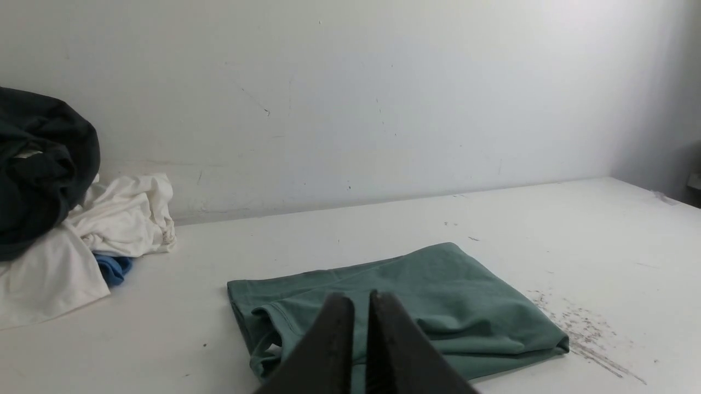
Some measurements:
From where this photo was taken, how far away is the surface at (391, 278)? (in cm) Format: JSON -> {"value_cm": 63.1}
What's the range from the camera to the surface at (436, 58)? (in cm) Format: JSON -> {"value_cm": 90.9}
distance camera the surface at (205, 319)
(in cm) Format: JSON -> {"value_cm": 57.3}
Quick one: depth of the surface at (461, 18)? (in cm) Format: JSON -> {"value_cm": 89.8}
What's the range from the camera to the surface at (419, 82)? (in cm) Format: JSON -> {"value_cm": 91.6}
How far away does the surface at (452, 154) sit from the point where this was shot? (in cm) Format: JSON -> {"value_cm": 100.8}
